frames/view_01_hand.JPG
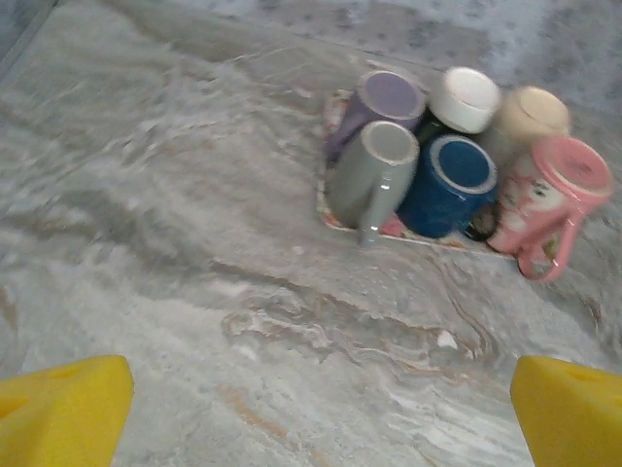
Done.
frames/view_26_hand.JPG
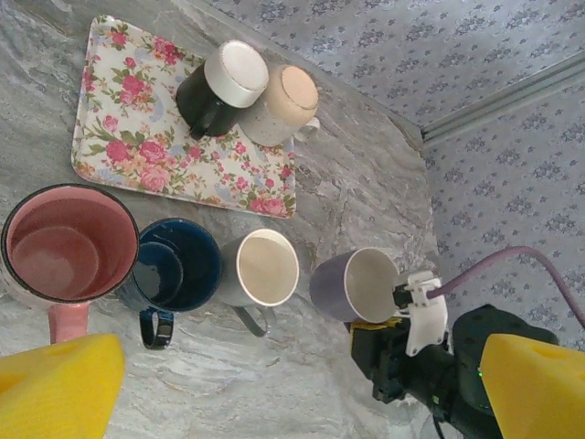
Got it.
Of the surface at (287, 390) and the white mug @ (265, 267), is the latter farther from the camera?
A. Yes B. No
B. No
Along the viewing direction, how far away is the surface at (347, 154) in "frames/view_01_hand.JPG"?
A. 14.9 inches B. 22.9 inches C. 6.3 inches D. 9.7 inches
A. 14.9 inches
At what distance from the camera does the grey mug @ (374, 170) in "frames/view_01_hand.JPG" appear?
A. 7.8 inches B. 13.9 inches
B. 13.9 inches
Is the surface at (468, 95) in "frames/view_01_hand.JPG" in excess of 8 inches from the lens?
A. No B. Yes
B. Yes
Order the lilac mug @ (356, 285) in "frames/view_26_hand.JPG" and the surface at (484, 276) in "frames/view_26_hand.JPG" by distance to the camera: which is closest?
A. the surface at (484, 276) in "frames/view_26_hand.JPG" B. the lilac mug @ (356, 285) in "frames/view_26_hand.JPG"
B. the lilac mug @ (356, 285) in "frames/view_26_hand.JPG"
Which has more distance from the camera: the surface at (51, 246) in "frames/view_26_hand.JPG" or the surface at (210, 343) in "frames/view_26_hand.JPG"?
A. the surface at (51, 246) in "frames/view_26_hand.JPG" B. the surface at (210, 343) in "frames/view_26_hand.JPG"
B. the surface at (210, 343) in "frames/view_26_hand.JPG"
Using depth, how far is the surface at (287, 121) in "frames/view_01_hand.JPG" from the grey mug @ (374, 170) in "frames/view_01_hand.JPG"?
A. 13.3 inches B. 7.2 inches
B. 7.2 inches
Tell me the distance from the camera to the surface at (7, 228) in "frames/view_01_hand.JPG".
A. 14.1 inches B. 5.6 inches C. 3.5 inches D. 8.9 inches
A. 14.1 inches
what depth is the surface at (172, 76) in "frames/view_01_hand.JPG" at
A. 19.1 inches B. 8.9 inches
A. 19.1 inches
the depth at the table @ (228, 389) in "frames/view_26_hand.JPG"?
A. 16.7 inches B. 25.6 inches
A. 16.7 inches
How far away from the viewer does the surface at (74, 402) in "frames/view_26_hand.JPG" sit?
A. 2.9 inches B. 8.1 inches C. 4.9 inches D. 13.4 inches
A. 2.9 inches
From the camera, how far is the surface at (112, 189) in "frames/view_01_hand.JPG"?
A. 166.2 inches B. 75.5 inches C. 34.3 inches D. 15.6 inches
D. 15.6 inches
